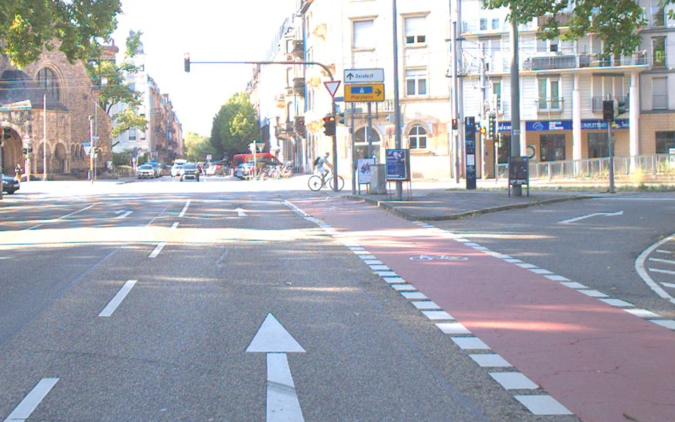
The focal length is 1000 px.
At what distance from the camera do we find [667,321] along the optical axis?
959 cm

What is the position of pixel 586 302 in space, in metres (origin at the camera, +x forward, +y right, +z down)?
(10.83, 2.62, 0.92)

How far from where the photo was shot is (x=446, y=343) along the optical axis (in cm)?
845

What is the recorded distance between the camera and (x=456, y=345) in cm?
841

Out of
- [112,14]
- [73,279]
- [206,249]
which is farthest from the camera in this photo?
[112,14]

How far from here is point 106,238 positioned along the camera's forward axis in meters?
19.1

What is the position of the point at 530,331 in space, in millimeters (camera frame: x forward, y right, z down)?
(9059, 1697, 1012)

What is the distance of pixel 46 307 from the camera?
33.2 ft

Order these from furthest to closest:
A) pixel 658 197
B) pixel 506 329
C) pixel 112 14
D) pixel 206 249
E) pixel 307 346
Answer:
pixel 112 14, pixel 658 197, pixel 206 249, pixel 506 329, pixel 307 346

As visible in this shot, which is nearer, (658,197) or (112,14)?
(658,197)

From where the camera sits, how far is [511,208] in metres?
27.5

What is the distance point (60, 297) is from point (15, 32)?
32423 millimetres

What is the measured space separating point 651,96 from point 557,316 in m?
66.9

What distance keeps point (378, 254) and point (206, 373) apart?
858cm

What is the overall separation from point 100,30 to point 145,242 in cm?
2785

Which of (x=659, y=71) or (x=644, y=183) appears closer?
(x=644, y=183)

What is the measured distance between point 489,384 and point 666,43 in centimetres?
7046

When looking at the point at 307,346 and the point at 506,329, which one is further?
the point at 506,329

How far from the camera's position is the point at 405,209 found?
85.3ft

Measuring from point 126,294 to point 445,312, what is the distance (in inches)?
141

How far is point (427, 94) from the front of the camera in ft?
241

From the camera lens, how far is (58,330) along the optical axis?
877cm

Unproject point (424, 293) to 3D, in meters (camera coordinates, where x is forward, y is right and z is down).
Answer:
(11.37, 0.97, 0.88)
